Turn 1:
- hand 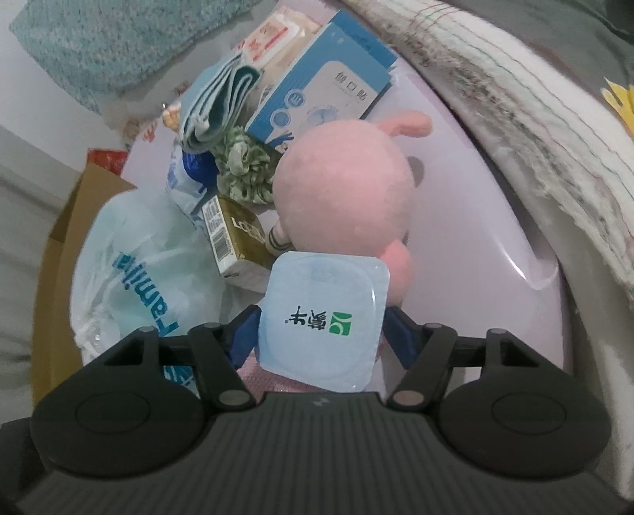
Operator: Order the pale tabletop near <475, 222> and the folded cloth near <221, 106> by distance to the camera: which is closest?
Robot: The pale tabletop.
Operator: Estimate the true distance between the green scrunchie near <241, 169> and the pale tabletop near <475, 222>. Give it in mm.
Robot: 182 millimeters.
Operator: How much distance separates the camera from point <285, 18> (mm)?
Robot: 298 millimeters.
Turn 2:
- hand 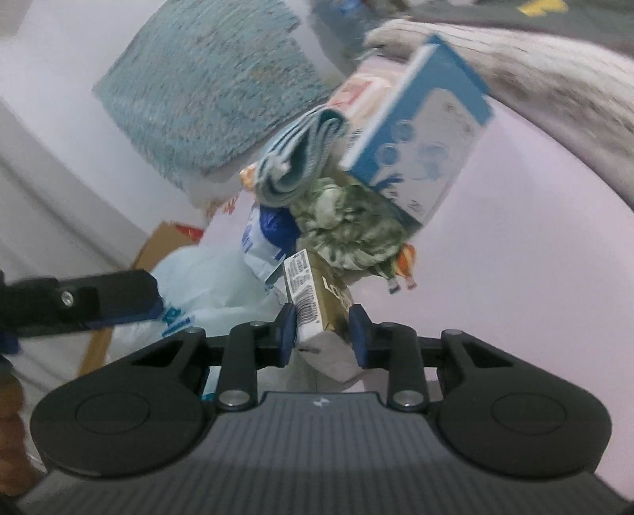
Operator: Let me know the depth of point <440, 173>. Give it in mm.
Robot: 199 millimeters.
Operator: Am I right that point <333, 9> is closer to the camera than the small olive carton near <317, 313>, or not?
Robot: No.
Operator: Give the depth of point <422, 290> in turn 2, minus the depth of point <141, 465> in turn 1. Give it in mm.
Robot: 146 millimeters.
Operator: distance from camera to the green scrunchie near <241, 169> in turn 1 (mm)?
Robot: 231 millimeters.
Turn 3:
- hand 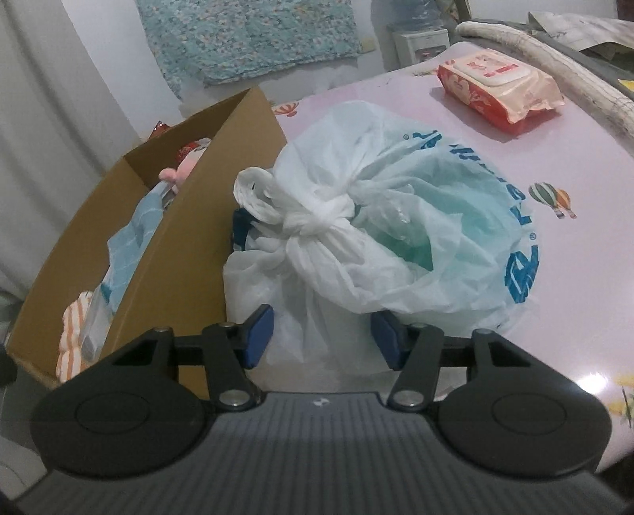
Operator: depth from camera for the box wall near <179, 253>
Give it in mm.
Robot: 166 millimeters.
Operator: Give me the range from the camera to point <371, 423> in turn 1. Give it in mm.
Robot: 50 millimeters.
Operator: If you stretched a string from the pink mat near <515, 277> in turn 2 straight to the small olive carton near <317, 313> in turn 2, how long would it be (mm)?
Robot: 109 millimeters.
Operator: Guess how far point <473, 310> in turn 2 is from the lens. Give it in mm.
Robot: 147 millimeters.
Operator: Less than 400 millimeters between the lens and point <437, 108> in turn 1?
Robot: Yes.
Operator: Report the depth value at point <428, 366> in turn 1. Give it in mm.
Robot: 69 millimeters.
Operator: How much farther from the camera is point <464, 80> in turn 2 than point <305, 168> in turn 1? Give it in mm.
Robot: 34 millimeters.
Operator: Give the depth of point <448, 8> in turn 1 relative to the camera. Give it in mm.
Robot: 190 millimeters.
